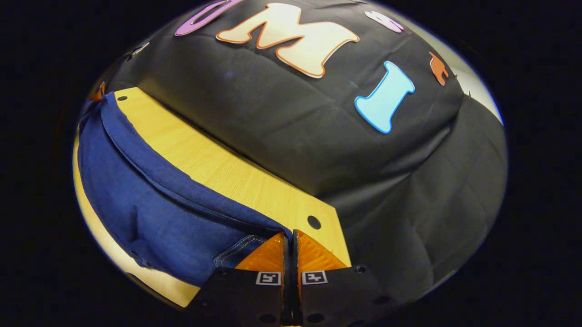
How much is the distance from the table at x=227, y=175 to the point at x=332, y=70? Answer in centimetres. 42.7 centimetres
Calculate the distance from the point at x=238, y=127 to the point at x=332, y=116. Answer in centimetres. 26.6 centimetres
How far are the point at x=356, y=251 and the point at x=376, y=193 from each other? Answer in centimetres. 37.5 centimetres
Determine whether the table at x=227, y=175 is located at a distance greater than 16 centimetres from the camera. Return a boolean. true
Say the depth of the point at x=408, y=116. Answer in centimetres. 36.2 centimetres
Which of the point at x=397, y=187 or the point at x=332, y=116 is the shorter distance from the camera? the point at x=332, y=116
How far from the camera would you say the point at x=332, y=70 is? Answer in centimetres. 29.5 centimetres
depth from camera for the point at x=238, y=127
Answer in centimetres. 37.7 centimetres
